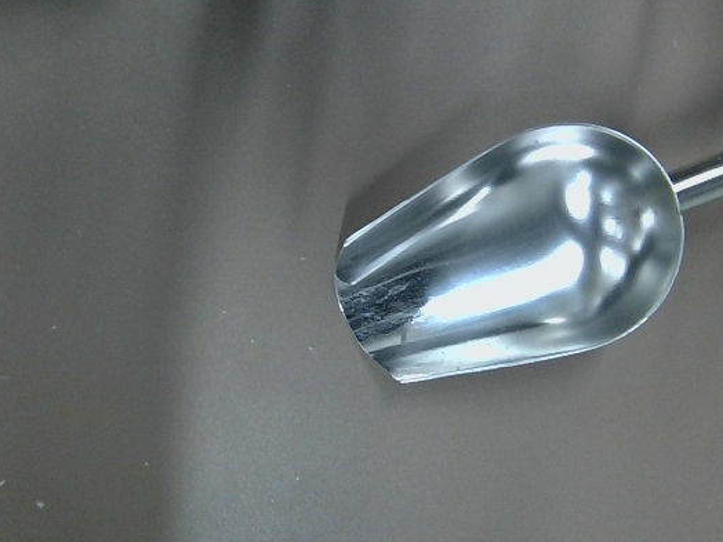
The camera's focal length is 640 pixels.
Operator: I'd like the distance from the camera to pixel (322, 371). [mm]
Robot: Roughly 297 millimetres.
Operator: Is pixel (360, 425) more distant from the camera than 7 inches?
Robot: Yes
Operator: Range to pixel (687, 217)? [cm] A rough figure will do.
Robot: Its depth is about 31 centimetres.
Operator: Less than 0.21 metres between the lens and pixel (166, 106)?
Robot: No
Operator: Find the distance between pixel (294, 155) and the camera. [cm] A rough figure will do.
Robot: Somewhere near 28 centimetres.
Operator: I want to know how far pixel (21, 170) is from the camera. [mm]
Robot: 273 millimetres from the camera.
